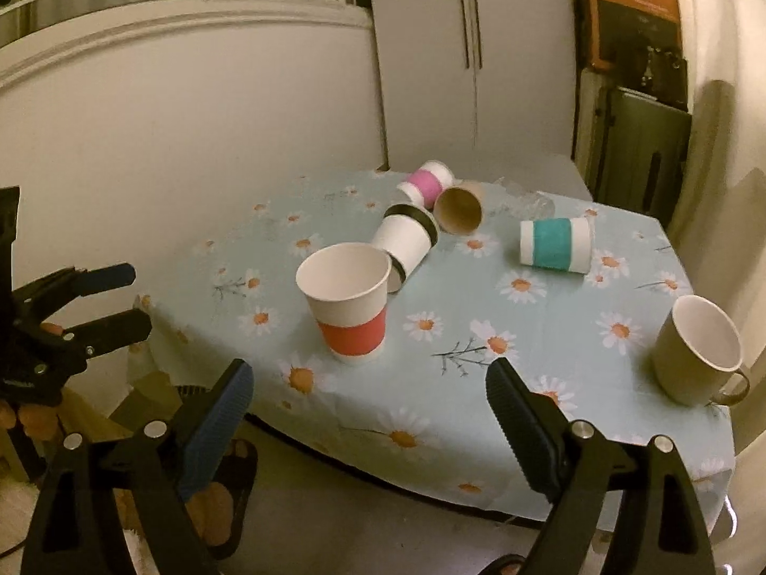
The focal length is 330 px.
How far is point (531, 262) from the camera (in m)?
0.352
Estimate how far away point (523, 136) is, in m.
1.357
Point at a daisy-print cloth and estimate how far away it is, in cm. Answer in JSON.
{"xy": [407, 417], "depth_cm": 24.2}
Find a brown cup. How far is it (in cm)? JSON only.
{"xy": [457, 211], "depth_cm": 44.3}
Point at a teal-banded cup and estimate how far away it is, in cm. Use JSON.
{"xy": [561, 242], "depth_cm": 32.2}
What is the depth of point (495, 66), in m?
1.209
